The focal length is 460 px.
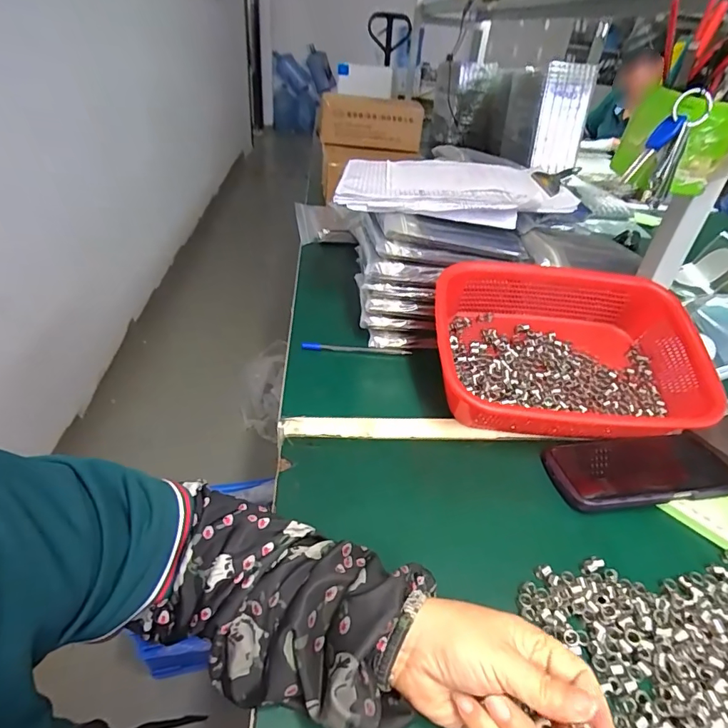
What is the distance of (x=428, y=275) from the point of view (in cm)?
58.3

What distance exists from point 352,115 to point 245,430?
3.339ft

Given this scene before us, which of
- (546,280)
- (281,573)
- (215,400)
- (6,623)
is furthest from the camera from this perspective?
(215,400)

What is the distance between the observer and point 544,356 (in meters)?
0.539

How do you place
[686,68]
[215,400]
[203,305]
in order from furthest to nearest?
[203,305] → [215,400] → [686,68]

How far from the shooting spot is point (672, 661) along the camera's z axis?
0.299m

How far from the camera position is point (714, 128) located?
16.82 inches

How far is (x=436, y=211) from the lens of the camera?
0.568 metres

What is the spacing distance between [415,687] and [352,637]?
0.046 metres

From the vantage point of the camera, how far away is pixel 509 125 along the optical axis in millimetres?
1689

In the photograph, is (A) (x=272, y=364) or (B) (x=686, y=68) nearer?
(B) (x=686, y=68)

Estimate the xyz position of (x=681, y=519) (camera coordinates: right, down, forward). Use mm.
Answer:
(288, 141, 406)

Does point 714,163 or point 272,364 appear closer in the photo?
point 714,163

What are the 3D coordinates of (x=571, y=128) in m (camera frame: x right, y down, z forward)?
(0.710, -0.804, 1.597)

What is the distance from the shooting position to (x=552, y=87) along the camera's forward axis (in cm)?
153.0

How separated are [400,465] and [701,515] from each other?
10.85 inches

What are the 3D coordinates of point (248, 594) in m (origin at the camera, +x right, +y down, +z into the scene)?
(-0.070, 0.140, 0.276)

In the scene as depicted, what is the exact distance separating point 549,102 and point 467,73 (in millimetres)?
613

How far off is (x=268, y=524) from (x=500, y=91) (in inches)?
79.16

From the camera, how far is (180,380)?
1811 mm

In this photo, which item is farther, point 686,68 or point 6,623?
point 686,68

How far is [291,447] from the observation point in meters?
0.446

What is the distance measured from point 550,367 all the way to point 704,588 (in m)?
0.255
